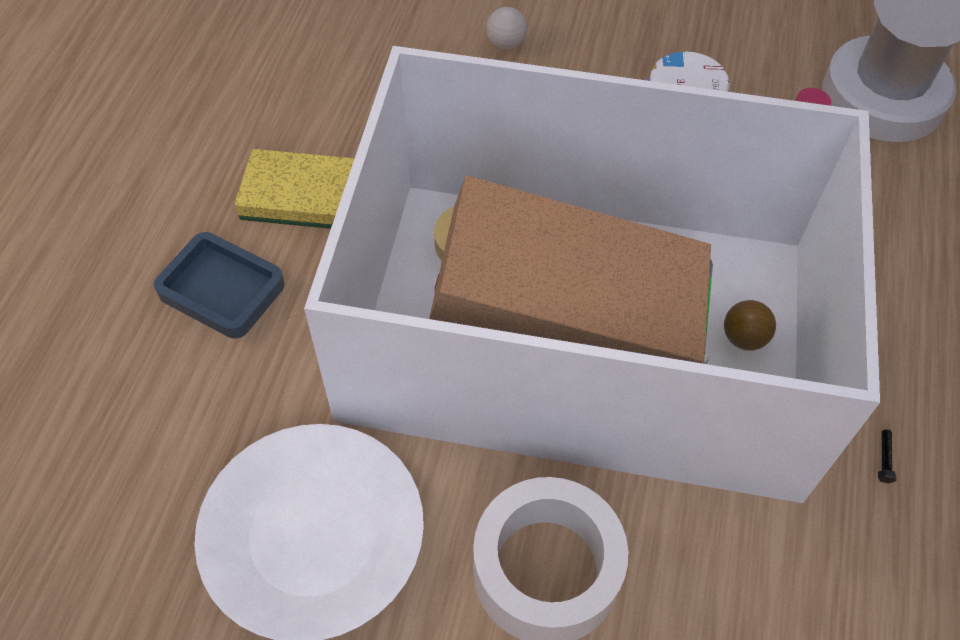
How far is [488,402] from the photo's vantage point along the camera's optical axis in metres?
0.722

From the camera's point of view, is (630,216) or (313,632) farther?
(630,216)

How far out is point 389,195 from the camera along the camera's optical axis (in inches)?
33.08

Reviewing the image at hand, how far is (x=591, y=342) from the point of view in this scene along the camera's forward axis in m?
0.691

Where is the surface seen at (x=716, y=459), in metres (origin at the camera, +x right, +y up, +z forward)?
(0.177, -0.104, 0.731)

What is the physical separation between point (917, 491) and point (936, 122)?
0.394 meters

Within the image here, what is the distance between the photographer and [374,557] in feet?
2.406

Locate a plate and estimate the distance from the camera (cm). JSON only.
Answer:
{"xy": [309, 533], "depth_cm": 74.5}

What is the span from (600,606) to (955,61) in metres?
0.728

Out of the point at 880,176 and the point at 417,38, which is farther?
the point at 417,38

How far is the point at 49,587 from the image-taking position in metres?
0.725

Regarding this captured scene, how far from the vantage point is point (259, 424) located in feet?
2.619

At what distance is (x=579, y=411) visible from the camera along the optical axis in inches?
27.84

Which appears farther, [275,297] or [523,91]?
[275,297]

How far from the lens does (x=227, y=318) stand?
84.9cm

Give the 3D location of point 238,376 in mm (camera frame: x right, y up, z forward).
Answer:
(-203, -48, 822)

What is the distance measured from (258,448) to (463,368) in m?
0.193

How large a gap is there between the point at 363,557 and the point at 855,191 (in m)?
0.461

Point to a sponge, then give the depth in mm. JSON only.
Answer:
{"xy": [292, 188], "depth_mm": 901}
